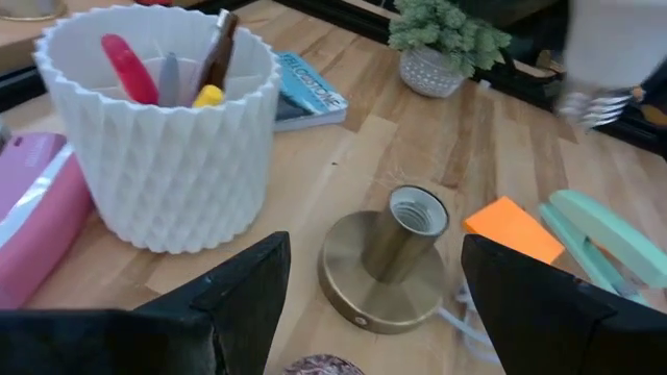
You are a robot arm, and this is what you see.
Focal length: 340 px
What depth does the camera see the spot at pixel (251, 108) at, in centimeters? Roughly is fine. 17
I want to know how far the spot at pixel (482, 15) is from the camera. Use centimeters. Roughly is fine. 17
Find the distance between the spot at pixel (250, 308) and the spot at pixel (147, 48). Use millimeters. 211
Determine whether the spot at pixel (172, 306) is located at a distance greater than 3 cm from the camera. yes
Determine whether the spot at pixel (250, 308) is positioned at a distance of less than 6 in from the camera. yes
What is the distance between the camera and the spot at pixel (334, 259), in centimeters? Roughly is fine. 24
